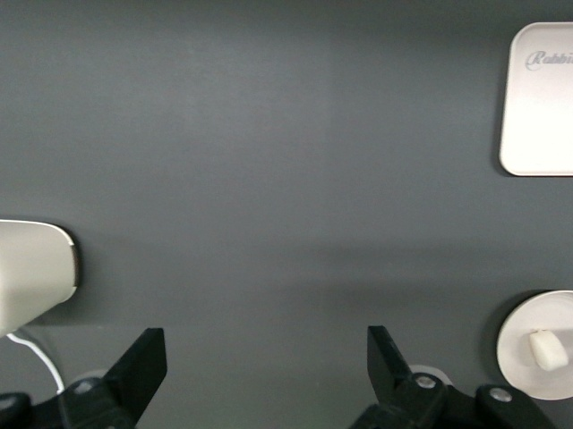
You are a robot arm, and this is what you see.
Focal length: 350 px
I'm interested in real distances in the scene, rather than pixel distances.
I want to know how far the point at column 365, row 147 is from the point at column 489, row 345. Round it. about 41 centimeters
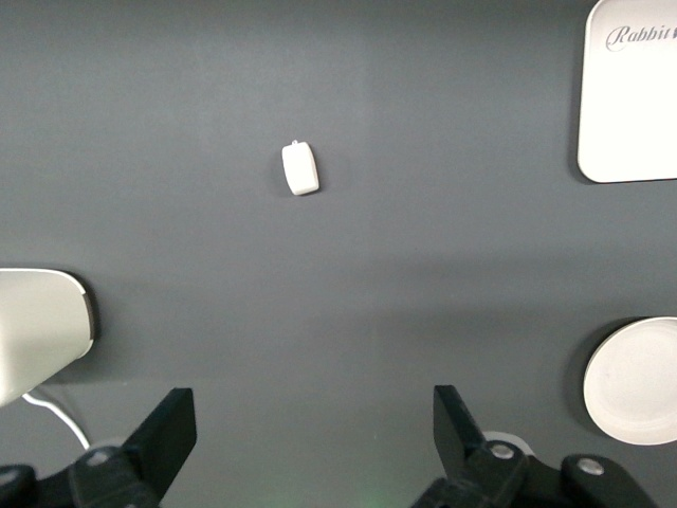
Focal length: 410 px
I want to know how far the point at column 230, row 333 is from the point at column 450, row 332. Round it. about 32 centimeters
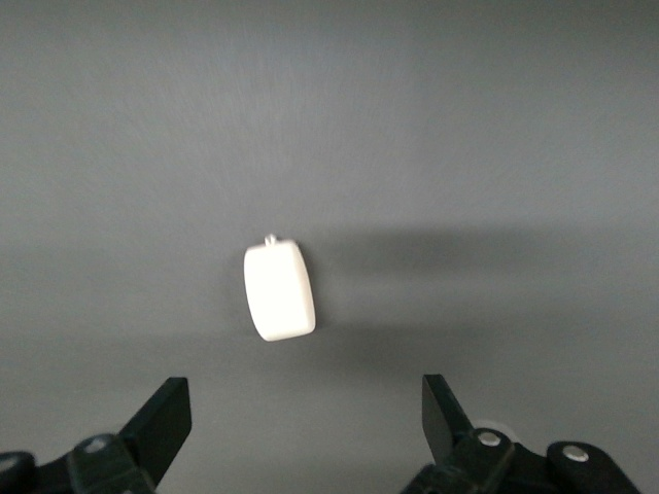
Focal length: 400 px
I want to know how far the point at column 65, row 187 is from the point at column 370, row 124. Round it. about 21 centimeters
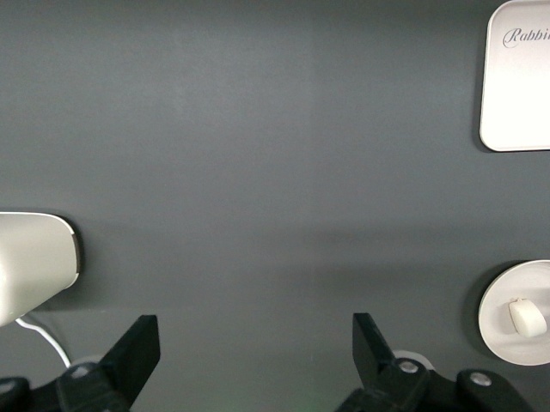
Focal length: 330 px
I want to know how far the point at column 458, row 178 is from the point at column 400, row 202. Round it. about 10 centimeters
